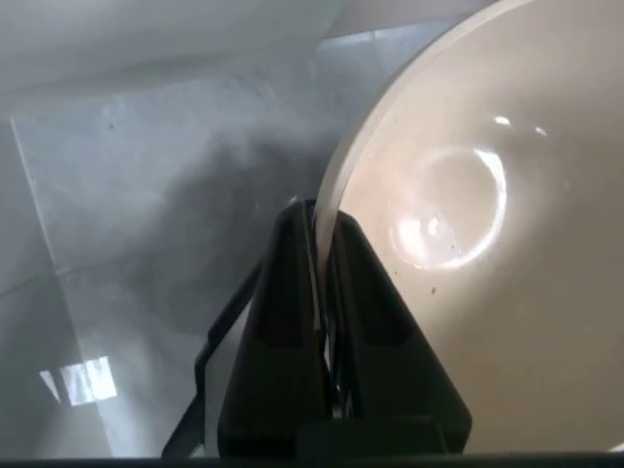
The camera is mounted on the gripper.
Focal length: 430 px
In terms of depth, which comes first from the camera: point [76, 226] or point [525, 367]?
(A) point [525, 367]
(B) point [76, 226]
(A) point [525, 367]
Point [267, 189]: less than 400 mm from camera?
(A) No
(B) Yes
(A) No
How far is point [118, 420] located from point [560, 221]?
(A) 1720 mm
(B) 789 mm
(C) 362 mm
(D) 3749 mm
(B) 789 mm
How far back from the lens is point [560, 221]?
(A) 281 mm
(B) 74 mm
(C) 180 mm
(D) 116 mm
(C) 180 mm
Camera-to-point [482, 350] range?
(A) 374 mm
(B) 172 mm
(B) 172 mm
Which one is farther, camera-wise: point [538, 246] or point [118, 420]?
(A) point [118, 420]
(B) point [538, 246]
(A) point [118, 420]
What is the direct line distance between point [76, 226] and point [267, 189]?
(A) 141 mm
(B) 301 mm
(B) 301 mm
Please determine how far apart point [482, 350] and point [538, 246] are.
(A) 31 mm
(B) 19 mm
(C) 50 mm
(C) 50 mm
